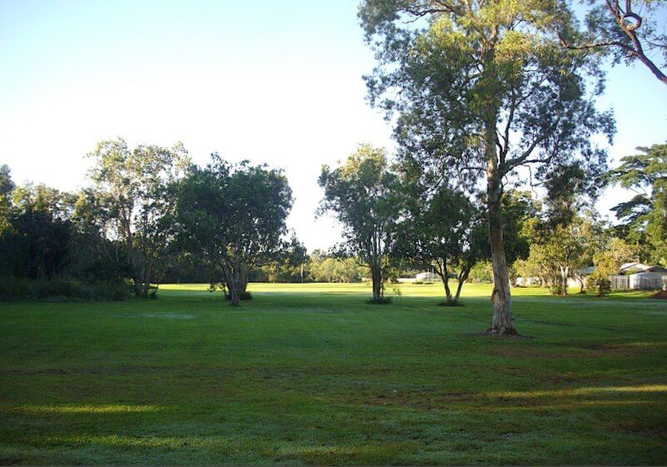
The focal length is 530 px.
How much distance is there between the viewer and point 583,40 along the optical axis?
20.9 m

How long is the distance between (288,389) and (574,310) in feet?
128

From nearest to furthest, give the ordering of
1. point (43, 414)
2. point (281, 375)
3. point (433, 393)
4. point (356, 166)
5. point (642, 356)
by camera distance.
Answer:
point (43, 414)
point (433, 393)
point (281, 375)
point (642, 356)
point (356, 166)

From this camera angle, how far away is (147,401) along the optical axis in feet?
34.1

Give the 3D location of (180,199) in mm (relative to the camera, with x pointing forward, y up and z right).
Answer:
(53000, 3391, -15177)

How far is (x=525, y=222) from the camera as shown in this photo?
126 ft

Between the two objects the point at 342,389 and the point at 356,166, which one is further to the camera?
the point at 356,166

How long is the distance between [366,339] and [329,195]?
40461 mm

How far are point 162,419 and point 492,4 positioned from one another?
20.3m

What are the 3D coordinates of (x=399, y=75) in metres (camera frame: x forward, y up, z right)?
(24.45, 7.25, 3.03)

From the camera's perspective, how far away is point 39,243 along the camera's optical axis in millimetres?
61438

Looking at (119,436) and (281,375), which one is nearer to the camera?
(119,436)

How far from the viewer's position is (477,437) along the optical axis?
8.03 metres

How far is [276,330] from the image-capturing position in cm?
2709

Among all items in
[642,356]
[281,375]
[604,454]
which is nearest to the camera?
[604,454]

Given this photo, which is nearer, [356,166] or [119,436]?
[119,436]

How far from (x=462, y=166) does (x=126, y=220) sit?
180 feet

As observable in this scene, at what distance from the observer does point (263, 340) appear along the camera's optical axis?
2245 cm

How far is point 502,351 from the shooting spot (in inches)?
758

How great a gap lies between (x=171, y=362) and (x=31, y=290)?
4477cm

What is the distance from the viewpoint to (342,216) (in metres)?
62.5

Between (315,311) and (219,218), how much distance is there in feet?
53.6

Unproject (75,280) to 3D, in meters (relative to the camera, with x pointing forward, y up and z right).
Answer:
(61.16, -5.44, -29.54)
